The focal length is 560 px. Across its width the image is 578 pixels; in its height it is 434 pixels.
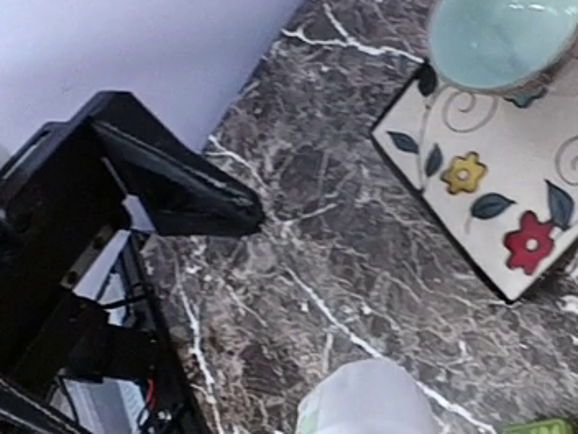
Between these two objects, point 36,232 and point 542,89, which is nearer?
point 36,232

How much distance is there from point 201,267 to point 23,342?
16.96 inches

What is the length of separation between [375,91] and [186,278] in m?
0.309

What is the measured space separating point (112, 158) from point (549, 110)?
11.39 inches

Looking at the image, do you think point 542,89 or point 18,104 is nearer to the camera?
point 542,89

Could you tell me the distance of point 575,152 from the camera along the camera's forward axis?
1.083 ft

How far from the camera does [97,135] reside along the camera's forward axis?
209mm

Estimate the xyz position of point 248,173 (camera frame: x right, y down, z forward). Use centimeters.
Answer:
(-4.4, -4.8, 61.9)

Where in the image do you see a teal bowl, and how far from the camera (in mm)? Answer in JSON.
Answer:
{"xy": [506, 17], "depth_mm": 366}

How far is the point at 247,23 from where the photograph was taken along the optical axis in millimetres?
687

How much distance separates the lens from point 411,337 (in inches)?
15.60

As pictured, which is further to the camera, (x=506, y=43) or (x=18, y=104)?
(x=18, y=104)

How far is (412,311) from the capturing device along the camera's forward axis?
403 mm

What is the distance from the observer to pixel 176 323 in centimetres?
64.2

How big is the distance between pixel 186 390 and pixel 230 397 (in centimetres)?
7.9

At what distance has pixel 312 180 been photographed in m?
0.534

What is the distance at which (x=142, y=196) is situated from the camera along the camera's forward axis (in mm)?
227

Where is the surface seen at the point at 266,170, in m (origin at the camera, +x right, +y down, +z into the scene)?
(-0.024, -0.050, 0.598)
